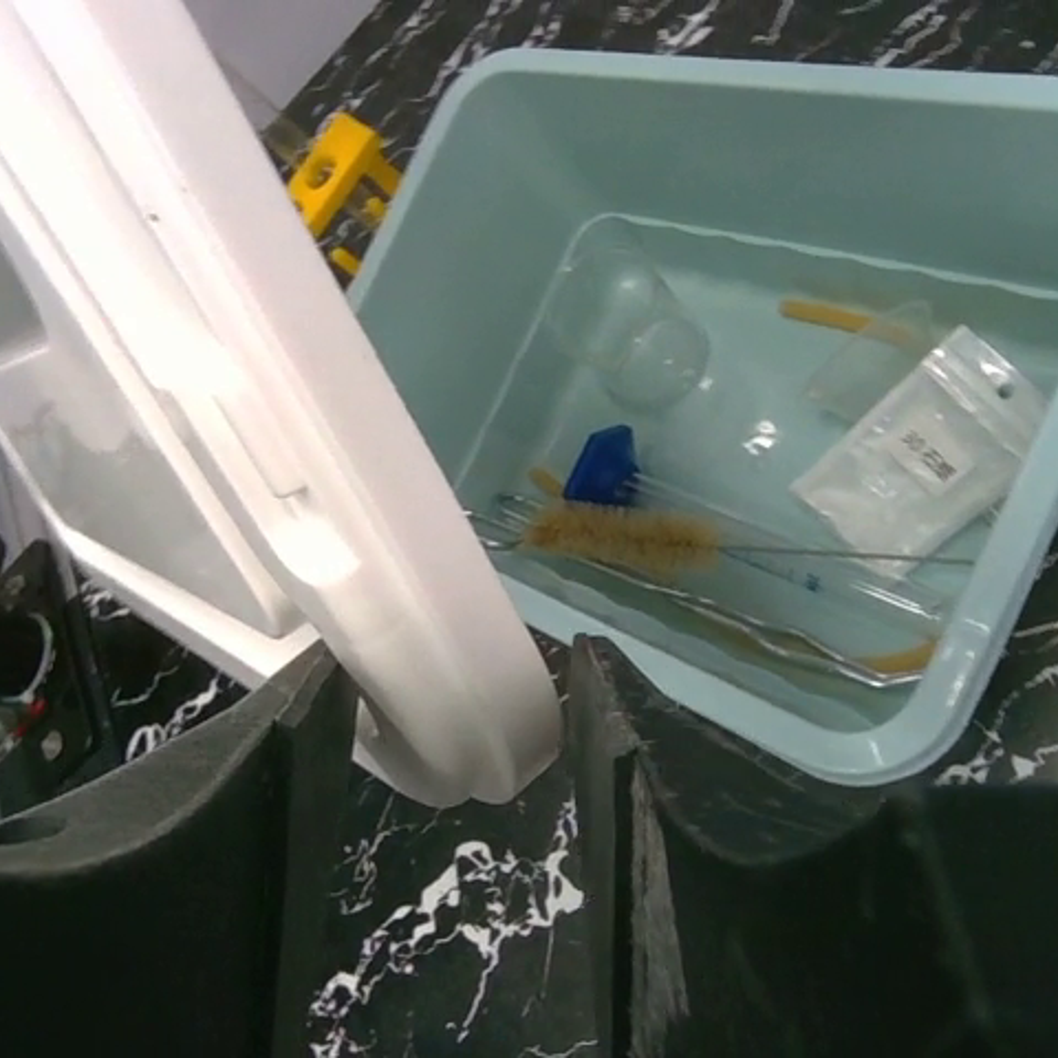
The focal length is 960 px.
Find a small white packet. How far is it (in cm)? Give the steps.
Position in the image: (918, 468)
Endpoints: (845, 540), (1019, 372)
Span in pixels = √((1019 - 845)² + (540 - 372)²) = 242 px
Actual span ≈ 9.2 cm
Depth = focal length · actual span / span in pixels = 960 · 9.2 / 242 = 36.5 cm
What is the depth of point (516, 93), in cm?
41.2
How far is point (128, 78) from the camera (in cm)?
9.2
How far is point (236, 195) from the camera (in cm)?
9.8
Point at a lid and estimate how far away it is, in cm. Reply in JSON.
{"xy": [89, 232], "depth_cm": 10.2}
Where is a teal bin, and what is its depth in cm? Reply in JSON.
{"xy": [984, 197], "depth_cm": 32.8}
